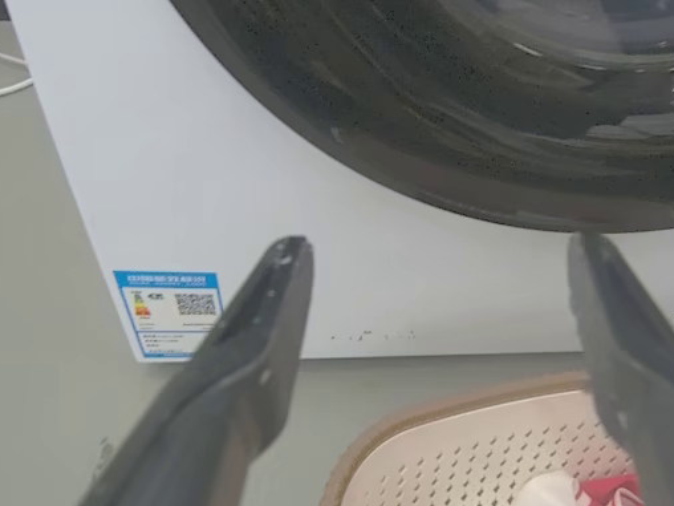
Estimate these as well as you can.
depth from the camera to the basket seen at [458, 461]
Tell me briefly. Looks like 17.9 in.
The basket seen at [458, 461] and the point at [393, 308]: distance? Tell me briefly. approx 5.3 in
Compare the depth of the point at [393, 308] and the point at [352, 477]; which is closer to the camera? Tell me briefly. The point at [352, 477] is closer to the camera.
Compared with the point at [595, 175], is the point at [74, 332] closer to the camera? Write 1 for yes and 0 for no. 0
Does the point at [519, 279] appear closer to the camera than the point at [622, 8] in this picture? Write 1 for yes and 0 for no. 0
